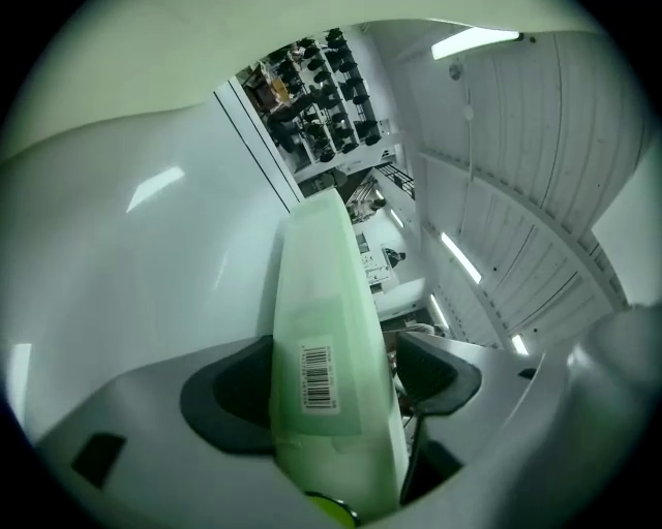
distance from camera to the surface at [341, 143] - 2.27 metres.
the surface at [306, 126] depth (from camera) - 1.99 metres.
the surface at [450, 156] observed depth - 2.03 metres.
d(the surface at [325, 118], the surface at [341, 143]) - 0.49 metres.
